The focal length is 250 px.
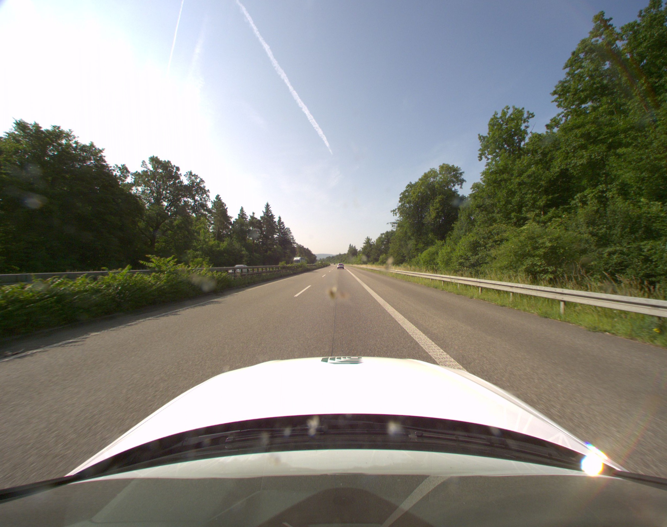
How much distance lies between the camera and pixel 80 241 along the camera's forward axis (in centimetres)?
3467

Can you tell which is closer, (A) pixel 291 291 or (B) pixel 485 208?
(A) pixel 291 291

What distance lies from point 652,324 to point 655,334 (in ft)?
2.09

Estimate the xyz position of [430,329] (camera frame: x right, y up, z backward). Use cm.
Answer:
(205, -148, -554)

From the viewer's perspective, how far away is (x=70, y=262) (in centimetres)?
3006

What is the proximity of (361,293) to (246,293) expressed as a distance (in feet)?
19.5

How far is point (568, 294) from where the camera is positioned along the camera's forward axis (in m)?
6.65

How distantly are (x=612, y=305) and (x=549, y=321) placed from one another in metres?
1.17

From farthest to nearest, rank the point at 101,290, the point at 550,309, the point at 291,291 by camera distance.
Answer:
1. the point at 291,291
2. the point at 101,290
3. the point at 550,309

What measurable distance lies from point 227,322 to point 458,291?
10030 millimetres

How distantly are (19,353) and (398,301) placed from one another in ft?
31.3

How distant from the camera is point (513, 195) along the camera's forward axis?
28957 millimetres

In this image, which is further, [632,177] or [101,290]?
[632,177]

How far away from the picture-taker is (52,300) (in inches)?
230

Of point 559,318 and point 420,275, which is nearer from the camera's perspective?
point 559,318

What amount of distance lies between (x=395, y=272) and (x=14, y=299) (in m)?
26.0

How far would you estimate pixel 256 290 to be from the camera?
47.8 ft

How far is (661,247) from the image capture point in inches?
514

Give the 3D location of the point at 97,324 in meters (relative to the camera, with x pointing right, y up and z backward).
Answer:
(-6.24, -1.61, -6.47)

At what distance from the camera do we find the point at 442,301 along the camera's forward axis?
9.36 meters

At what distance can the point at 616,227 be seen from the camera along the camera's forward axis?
16047mm

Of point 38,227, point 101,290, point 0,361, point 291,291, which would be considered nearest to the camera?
point 0,361

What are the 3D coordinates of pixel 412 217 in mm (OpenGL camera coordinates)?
(18134, 10677, -61149)
